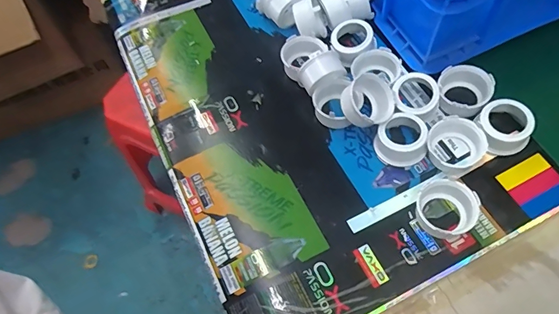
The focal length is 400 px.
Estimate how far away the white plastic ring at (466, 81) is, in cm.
43.0
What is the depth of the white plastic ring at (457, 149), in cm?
40.6
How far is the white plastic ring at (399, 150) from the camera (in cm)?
41.2
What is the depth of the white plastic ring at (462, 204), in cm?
38.2
